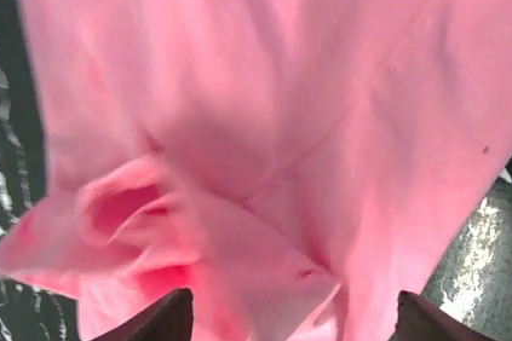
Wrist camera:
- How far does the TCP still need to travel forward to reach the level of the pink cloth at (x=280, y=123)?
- 88 mm.
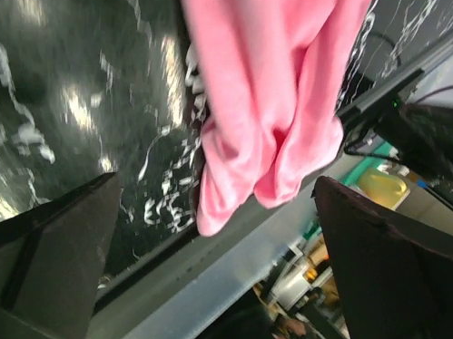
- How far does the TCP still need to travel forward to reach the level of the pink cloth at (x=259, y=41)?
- 63 mm.
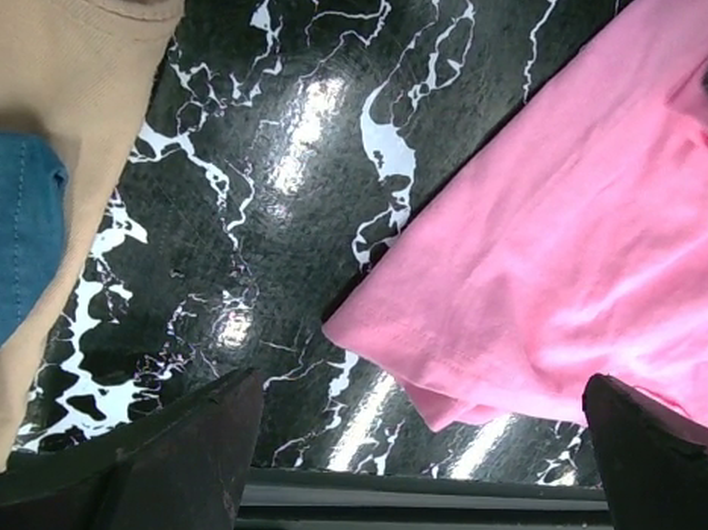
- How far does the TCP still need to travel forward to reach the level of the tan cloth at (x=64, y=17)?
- 52 mm.
